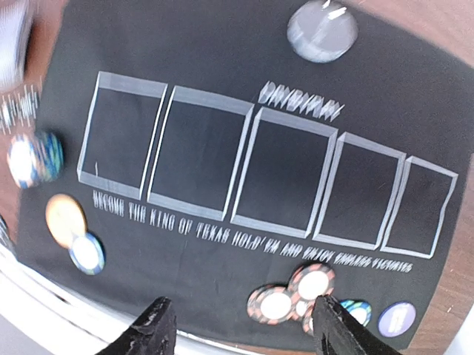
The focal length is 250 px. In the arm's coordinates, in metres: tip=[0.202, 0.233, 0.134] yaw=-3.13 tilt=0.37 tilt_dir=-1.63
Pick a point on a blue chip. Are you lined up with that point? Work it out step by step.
Blue chip: at (86, 251)
Going straight down, the gripper lands at: (239, 233)
Offset right in the picture ≈ -0.151 m
Offset up in the picture ≈ -0.022 m
Picture right, in the arm's axes = (cos(yaw), sin(yaw)) = (cos(-3.13), sin(-3.13)) = (-1.000, -0.012)
Picture up, in the arm's axes = (-sin(yaw), cos(yaw)) = (0.012, -1.000)
Move = offset right · picture right + offset up · picture up = -0.151 · (-1.000, -0.012) + (-0.022) · (0.012, -1.000) = (0.151, 0.024) m
Target = tip + move = (0.202, 0.233) + (0.151, 0.024) = (0.353, 0.257) m
Length of the move = √(0.151² + 0.024²) = 0.153 m
Lined up (within 0.02 m)? 0.153 ≥ 0.02, so no
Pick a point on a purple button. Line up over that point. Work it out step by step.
Purple button: at (397, 318)
Going straight down, the gripper lands at: (239, 233)
Offset right in the picture ≈ 0.178 m
Offset up in the picture ≈ -0.117 m
Picture right, in the arm's axes = (cos(yaw), sin(yaw)) = (cos(-3.13), sin(-3.13)) = (-1.000, -0.012)
Picture up, in the arm's axes = (-sin(yaw), cos(yaw)) = (0.012, -1.000)
Move = offset right · picture right + offset up · picture up = 0.178 · (-1.000, -0.012) + (-0.117) · (0.012, -1.000) = (-0.179, 0.115) m
Target = tip + move = (0.202, 0.233) + (-0.179, 0.115) = (0.023, 0.348) m
Length of the move = √((-0.179)² + 0.115²) = 0.213 m
Lined up before moving (within 0.02 m)? 0.213 ≥ 0.02, so no
